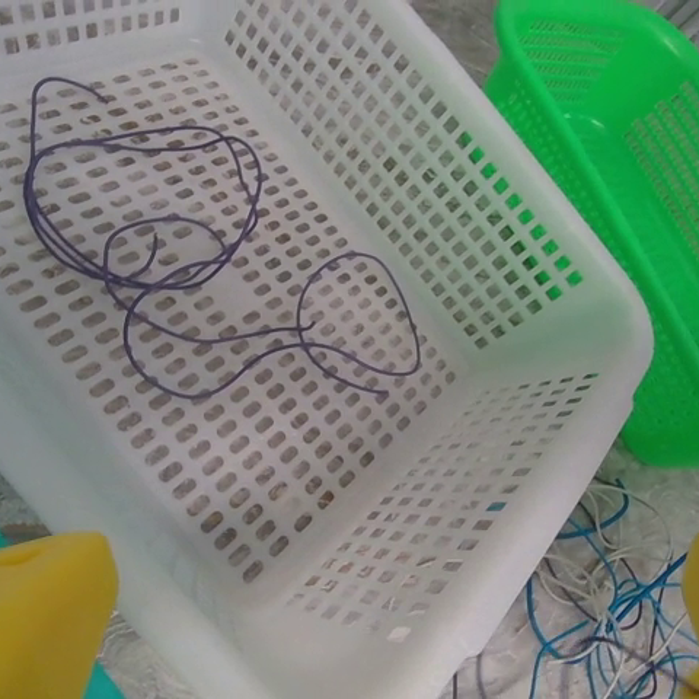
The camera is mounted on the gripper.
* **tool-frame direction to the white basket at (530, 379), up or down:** Down.
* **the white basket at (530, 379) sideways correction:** Right 2.9 inches.
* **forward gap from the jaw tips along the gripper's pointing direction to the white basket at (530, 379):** 8.1 inches.
